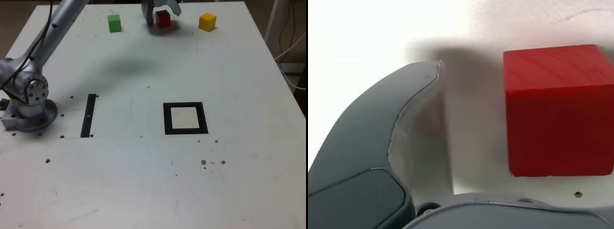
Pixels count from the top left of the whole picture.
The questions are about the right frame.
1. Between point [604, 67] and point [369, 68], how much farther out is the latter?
about 0.037 m
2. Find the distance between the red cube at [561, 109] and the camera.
about 0.116 m
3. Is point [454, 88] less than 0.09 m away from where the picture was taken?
no
